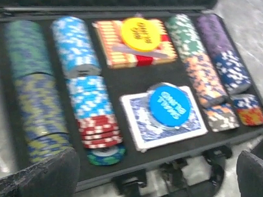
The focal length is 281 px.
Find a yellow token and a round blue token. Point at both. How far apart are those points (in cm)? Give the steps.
Yellow token: pixel (142, 30), depth: about 34.6 cm
Round blue token: pixel (169, 103), depth: about 31.8 cm
Difference across the image: about 9.8 cm
Depth difference = 34.6 - 31.8 = 2.8 cm
Distance = sqrt(difference across the image^2 + depth difference^2) = sqrt(9.8^2 + 2.8^2) = 10.2 cm
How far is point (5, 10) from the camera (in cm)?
31.3
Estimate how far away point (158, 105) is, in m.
0.31
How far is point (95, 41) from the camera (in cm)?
34.1
